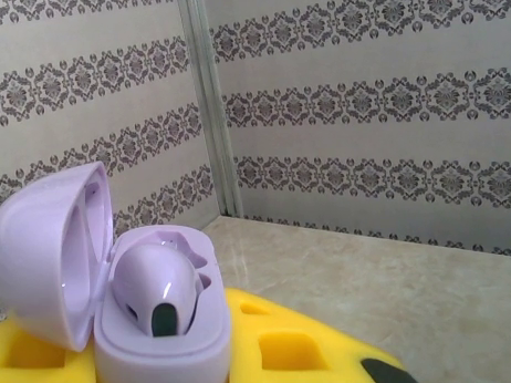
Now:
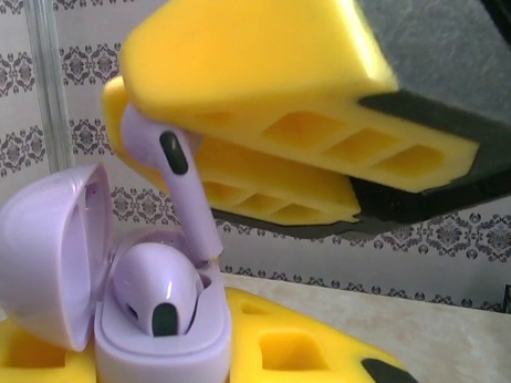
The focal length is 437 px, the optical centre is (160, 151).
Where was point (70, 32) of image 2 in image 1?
[218, 12]
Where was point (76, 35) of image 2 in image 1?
[225, 14]
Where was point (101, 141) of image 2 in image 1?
[253, 113]
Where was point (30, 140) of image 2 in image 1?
[187, 116]
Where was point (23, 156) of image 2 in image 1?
[182, 131]
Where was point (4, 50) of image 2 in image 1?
[161, 36]
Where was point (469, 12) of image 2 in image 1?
out of view
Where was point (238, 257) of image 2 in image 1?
[403, 224]
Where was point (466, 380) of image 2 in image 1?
out of view
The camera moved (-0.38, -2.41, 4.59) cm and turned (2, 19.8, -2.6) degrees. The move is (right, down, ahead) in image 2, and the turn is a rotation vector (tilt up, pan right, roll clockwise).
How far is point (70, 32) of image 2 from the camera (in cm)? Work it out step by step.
Match in image 1: (218, 12)
Lens distortion: small
Corrected for the turn = (218, 12) rotated by (-2, -19.8, 2.6) degrees = (71, 27)
Disparity in y = 27 - 32 = -5 px, too small to triangulate
Estimated depth: about 78.4 cm
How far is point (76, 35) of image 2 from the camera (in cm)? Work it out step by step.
Match in image 1: (225, 14)
Lens distortion: small
Corrected for the turn = (225, 14) rotated by (-2, -19.8, 2.6) degrees = (78, 30)
Disparity in y = 30 - 35 = -5 px, too small to triangulate
Estimated depth: about 78.1 cm
